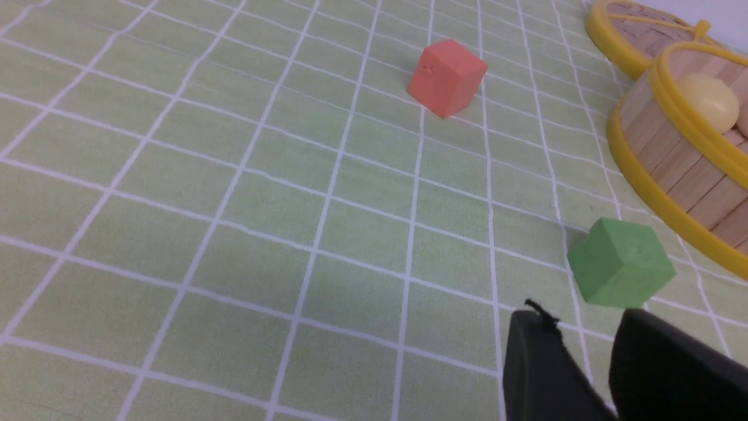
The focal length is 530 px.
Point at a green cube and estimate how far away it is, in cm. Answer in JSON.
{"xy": [622, 266], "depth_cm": 27.1}
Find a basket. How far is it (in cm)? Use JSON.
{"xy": [681, 161], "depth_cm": 35.5}
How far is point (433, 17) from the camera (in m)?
0.475
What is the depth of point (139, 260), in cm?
22.1
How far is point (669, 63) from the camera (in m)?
0.425
